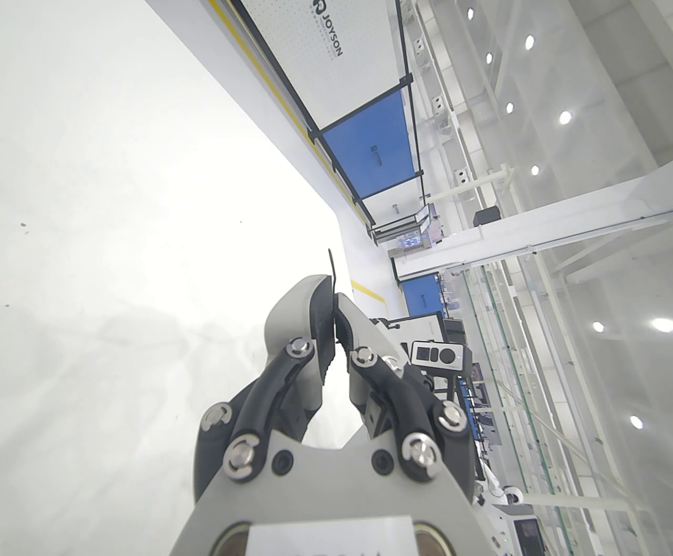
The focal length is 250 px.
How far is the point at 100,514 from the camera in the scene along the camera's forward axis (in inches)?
5.41

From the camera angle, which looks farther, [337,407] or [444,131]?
[444,131]

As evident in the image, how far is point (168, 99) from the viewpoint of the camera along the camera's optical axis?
0.841ft

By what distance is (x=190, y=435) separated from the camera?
0.655 feet

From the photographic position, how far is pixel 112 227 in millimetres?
183

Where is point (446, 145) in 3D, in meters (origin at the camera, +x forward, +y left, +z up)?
(4.801, -2.300, 3.024)

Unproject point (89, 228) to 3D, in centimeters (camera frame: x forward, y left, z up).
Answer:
(17.0, 17.8, 4.8)

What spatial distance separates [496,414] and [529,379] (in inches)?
38.87

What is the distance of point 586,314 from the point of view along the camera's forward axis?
3808 mm

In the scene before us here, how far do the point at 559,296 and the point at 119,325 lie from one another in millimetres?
5890

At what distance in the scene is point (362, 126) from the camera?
7.656ft

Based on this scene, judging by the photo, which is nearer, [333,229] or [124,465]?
[124,465]

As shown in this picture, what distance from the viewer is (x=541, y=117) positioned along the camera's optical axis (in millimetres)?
3610

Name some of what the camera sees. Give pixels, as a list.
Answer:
- zip tie [331, 266]

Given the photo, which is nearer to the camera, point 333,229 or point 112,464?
point 112,464

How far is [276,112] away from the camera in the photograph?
1808 mm

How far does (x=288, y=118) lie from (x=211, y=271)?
2262 millimetres

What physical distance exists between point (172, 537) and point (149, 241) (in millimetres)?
232
